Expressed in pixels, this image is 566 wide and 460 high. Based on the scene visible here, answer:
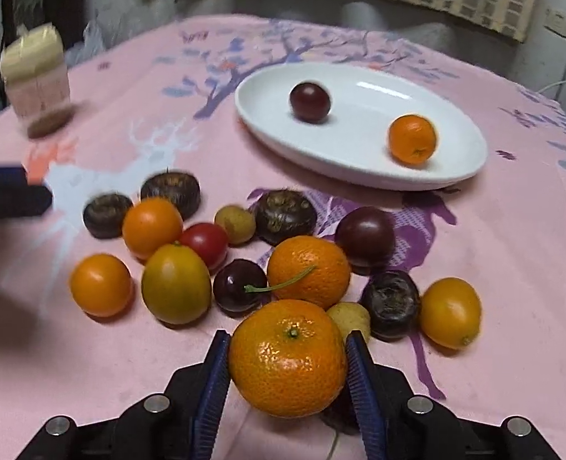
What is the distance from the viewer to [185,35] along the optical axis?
1.939 ft

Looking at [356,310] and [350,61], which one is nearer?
[356,310]

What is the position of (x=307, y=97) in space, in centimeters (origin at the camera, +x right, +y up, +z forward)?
(2.4, 13.0, 31.6)

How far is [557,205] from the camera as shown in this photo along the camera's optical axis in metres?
0.281

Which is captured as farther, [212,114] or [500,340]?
[212,114]

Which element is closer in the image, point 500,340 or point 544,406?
point 544,406

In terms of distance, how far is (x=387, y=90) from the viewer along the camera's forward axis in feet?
1.327

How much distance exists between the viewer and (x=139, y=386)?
0.149 meters

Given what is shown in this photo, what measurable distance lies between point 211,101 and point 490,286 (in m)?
0.342

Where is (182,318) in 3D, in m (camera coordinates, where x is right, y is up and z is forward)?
(-0.052, -0.045, 0.167)

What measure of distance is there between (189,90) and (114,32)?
1.079 metres

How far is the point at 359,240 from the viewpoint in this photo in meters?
0.198

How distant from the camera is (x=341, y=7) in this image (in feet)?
3.251

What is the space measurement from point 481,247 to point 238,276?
18.6 centimetres

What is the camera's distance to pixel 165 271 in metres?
0.163

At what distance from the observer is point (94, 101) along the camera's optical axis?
0.381 m

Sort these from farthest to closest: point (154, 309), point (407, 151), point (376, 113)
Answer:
point (376, 113) → point (407, 151) → point (154, 309)

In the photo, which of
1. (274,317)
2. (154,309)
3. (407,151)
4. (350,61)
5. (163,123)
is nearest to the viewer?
(274,317)

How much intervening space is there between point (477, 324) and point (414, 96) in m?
0.328

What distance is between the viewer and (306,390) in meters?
0.100

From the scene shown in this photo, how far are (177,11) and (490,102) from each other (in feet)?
4.106

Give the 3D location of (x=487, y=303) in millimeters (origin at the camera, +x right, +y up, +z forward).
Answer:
(138, -47, 197)

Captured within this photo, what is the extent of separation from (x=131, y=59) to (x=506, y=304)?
0.611 meters
